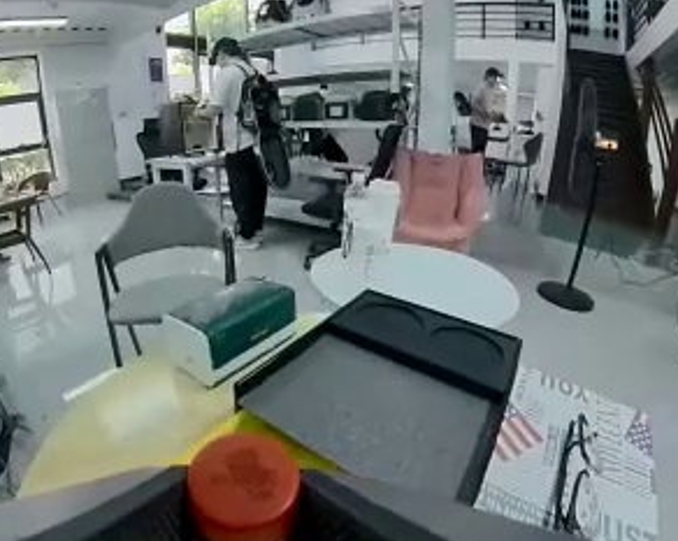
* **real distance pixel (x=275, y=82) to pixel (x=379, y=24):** 1.0m
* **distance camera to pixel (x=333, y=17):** 2.5m
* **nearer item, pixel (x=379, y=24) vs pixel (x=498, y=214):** pixel (x=379, y=24)
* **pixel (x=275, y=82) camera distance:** 3.1m
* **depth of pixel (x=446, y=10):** 2.5m
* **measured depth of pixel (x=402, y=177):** 2.5m
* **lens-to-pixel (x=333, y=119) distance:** 2.9m
